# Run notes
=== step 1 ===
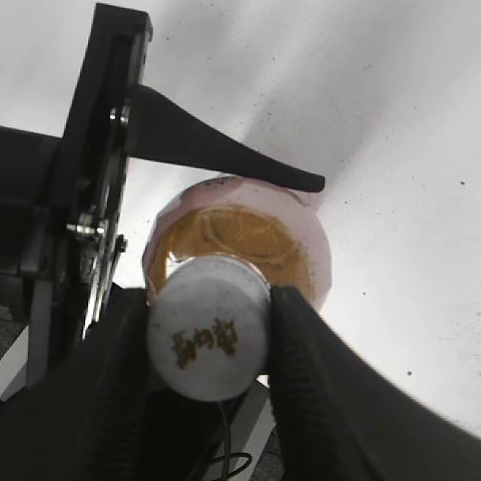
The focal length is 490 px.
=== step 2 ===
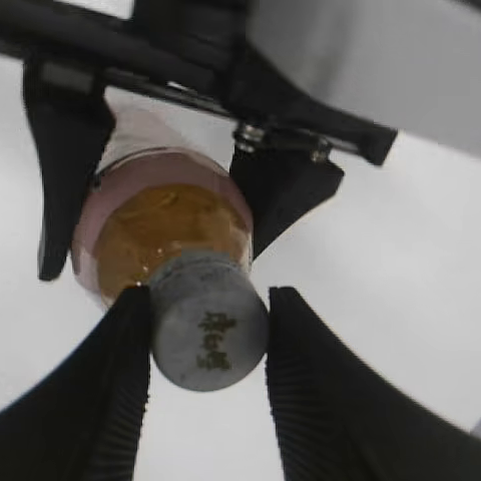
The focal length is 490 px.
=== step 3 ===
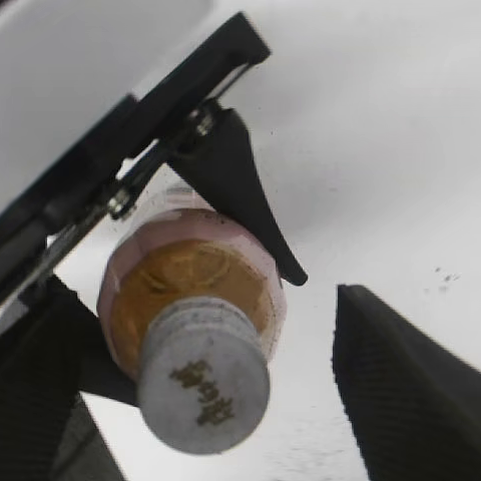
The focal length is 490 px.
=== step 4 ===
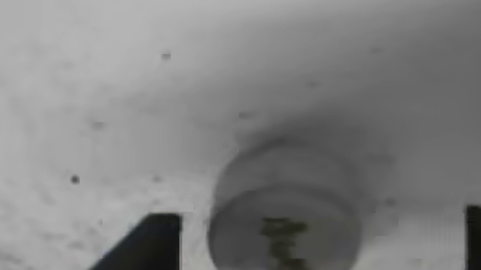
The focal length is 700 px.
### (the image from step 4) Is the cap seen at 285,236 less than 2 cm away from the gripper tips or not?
yes

